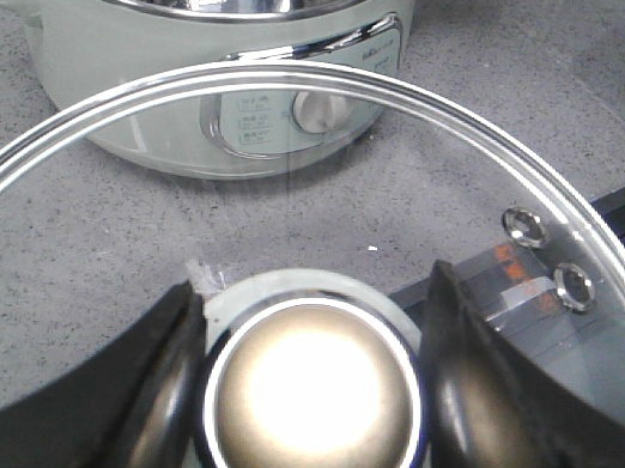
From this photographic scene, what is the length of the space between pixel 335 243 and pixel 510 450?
0.284 metres

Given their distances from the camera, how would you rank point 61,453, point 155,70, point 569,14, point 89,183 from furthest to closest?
point 569,14 → point 89,183 → point 155,70 → point 61,453

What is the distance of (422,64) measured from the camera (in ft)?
1.531

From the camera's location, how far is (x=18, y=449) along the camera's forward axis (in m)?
0.067

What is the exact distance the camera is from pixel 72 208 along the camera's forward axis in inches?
14.12

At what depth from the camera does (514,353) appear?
9.4 cm

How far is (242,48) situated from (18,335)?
0.614 feet

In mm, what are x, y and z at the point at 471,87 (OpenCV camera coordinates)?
(126, -116, 457)

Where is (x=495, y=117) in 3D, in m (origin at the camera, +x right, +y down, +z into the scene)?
(0.139, -0.088, 0.441)

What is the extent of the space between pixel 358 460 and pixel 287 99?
22.7 centimetres

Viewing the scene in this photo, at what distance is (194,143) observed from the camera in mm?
323

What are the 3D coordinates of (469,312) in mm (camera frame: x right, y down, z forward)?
(28, 14, 105)

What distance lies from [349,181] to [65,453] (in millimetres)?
334

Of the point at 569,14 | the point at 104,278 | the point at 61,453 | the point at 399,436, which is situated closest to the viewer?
the point at 61,453

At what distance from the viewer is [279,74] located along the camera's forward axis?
19.8 centimetres

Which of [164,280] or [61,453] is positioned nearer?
[61,453]

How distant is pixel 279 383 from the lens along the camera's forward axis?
0.349 feet

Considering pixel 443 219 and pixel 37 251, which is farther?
pixel 443 219

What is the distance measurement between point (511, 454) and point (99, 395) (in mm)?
55

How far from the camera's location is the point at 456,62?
47.2cm

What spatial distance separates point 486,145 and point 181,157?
0.629 ft

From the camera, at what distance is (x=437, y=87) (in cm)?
45.3

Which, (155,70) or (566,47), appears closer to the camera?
(155,70)
